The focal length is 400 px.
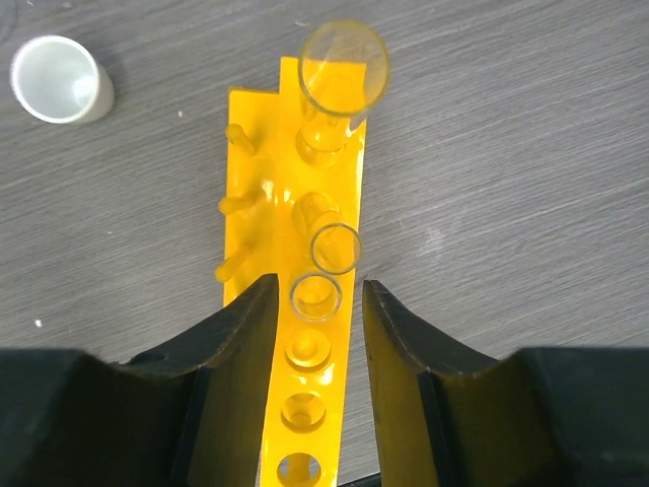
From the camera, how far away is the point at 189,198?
261mm

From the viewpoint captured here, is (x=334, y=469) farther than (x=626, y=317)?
No

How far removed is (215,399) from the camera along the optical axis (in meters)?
0.070

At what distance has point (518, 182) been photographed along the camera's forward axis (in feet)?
0.881

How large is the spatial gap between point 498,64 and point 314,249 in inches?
7.55

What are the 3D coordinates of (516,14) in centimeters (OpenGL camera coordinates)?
(12.3, 14.7, -25.3)

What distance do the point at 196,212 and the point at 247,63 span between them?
10.1 centimetres

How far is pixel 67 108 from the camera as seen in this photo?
0.780 ft

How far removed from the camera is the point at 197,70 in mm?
249

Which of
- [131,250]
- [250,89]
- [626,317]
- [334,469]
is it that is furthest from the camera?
[626,317]

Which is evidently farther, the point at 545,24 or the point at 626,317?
the point at 626,317

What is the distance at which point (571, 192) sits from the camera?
271 mm

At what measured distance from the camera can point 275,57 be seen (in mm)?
250

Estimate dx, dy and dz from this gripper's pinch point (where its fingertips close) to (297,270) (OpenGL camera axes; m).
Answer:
(-0.010, 0.006, -0.029)

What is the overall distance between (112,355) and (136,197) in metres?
0.112

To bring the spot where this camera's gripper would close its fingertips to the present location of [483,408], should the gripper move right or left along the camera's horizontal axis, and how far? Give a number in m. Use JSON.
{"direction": "right", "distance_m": 0.021}

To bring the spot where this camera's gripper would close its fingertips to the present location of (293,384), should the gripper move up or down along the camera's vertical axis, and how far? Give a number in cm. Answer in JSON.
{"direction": "down", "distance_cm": 4.8}

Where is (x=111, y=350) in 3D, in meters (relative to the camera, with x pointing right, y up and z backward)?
(-0.150, -0.075, -0.274)

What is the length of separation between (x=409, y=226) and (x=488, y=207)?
2.20 inches

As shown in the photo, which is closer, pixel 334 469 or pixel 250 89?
pixel 334 469

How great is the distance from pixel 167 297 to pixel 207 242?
0.155ft

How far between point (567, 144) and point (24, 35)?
0.355 metres

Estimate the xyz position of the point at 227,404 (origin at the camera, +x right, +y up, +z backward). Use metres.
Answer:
(-0.020, -0.032, -0.079)

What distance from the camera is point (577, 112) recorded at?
263 millimetres

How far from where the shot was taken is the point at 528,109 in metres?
0.262

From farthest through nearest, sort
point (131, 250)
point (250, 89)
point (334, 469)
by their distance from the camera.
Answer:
point (131, 250)
point (250, 89)
point (334, 469)

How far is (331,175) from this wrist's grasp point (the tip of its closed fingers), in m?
0.054
